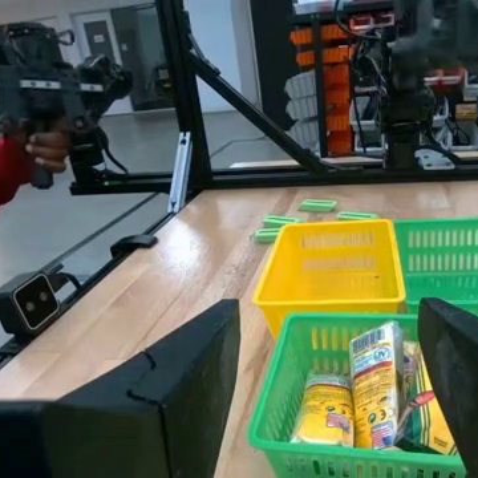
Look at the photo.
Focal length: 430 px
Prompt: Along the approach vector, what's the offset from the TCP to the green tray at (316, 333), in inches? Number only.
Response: 6.7

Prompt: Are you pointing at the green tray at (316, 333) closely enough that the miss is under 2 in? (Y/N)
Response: N

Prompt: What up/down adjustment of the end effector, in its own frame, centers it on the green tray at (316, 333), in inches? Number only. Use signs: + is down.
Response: 4.4

